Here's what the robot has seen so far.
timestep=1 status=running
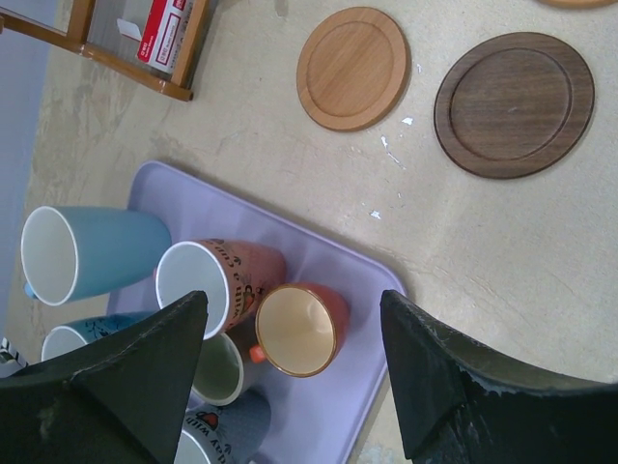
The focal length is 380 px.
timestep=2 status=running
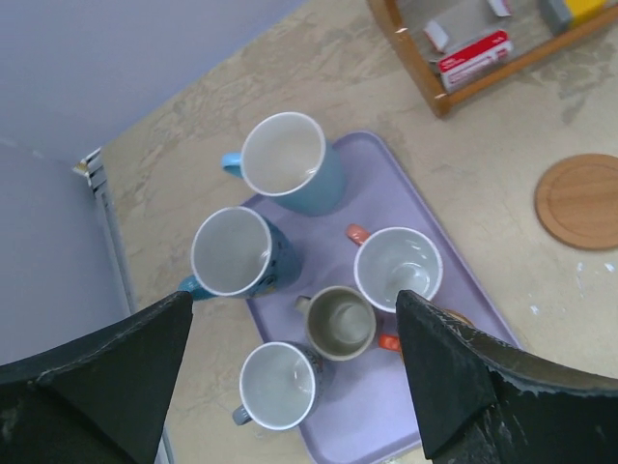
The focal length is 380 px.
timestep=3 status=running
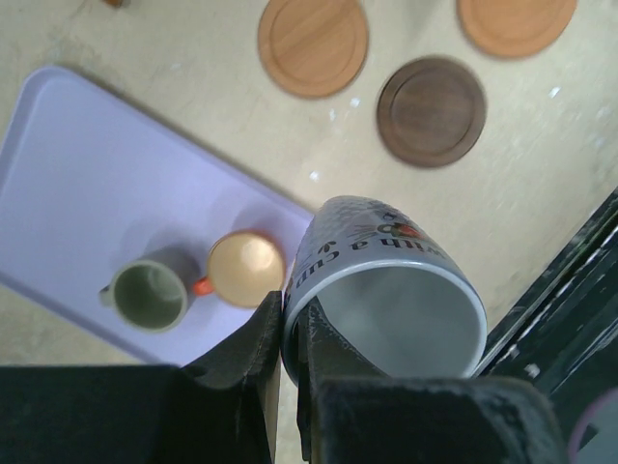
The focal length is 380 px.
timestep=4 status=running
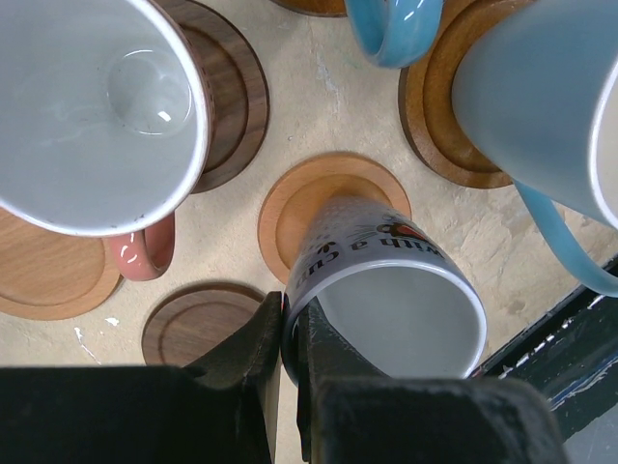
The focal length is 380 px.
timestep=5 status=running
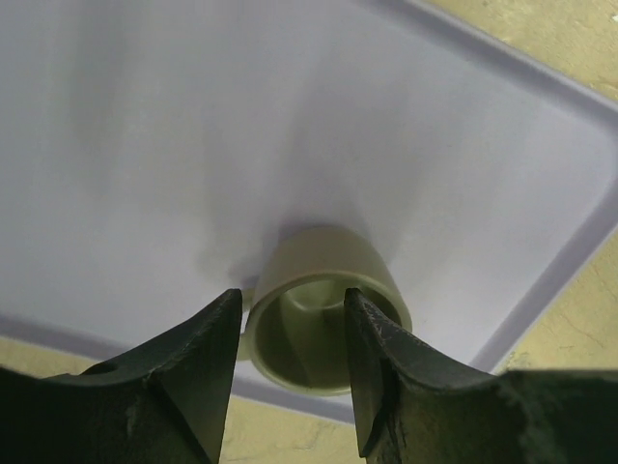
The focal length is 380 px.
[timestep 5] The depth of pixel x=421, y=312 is eight inches.
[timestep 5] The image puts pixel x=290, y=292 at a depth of eight inches.
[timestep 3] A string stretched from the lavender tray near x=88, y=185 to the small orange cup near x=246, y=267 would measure seven inches.
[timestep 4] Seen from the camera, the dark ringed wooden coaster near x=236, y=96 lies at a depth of seven inches.
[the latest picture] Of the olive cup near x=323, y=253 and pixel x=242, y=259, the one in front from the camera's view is the olive cup near x=323, y=253.
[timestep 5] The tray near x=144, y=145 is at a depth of seven inches.
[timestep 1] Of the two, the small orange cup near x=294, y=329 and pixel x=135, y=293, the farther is pixel x=135, y=293.
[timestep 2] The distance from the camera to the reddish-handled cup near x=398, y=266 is fifteen inches.
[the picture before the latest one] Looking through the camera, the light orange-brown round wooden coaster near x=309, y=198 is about eight inches away.
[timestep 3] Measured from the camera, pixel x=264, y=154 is thirteen inches away.
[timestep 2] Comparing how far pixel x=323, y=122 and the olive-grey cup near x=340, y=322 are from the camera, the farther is pixel x=323, y=122.
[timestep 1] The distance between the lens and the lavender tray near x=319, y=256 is twelve inches.
